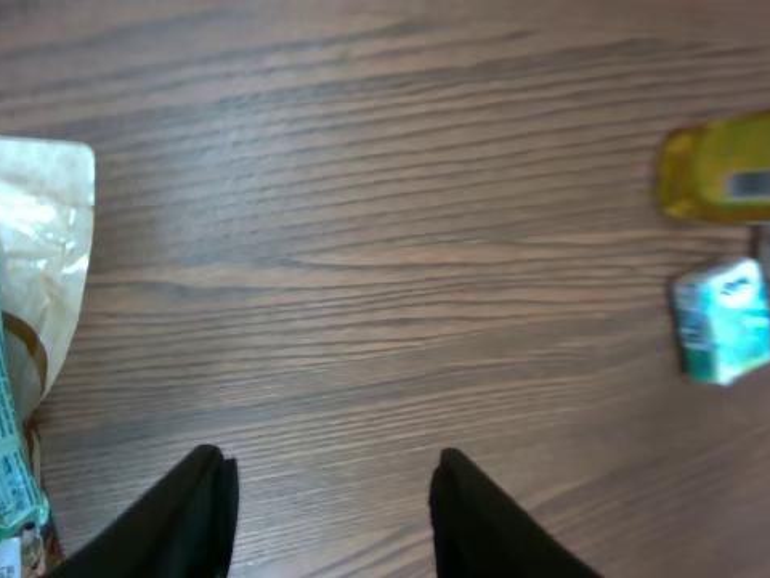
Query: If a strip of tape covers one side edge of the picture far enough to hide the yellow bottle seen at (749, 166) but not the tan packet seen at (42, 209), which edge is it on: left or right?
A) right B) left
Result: A
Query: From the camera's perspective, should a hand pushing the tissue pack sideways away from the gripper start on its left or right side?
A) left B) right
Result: A
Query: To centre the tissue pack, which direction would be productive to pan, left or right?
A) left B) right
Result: B
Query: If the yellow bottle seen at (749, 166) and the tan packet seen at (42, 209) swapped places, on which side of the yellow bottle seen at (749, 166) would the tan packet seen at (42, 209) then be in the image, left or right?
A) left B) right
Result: B
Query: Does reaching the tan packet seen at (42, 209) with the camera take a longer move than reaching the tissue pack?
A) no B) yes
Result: A
